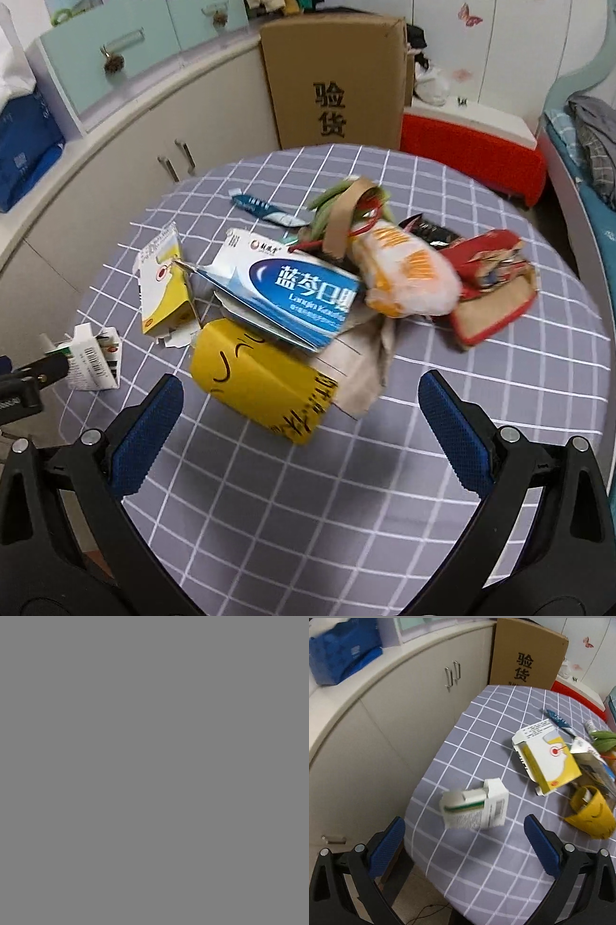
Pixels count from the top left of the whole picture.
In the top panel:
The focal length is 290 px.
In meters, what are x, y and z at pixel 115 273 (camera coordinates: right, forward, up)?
(-0.230, 0.292, 0.038)

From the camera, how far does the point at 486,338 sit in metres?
0.21

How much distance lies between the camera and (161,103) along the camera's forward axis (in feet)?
1.56

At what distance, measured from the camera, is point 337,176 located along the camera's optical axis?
1.062 feet

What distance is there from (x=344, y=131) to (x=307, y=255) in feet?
2.96

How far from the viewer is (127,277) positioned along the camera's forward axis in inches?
11.26

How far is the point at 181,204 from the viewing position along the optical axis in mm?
331

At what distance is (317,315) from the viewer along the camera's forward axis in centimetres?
20.0

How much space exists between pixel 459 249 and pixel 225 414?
0.23 m

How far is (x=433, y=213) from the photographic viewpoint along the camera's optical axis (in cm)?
28.2

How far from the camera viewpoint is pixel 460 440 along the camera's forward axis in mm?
76

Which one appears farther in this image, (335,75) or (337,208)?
(335,75)

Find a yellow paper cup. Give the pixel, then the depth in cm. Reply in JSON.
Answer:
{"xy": [262, 384], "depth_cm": 16.3}

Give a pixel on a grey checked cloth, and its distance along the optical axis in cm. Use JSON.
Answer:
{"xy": [395, 474], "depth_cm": 17.6}

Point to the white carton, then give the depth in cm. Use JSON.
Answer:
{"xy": [94, 358], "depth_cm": 20.7}

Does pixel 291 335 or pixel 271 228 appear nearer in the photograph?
pixel 291 335

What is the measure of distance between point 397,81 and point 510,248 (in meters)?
0.80

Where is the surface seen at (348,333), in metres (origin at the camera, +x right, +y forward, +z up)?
(0.030, 0.212, -0.018)

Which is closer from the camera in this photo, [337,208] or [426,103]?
[337,208]

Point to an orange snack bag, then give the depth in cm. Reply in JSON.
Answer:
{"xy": [409, 275], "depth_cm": 15.2}

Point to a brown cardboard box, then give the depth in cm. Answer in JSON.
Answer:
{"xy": [338, 81], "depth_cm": 71.2}

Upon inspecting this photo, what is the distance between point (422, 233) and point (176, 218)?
0.917 ft

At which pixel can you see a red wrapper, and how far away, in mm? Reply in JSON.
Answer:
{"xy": [489, 284], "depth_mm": 177}
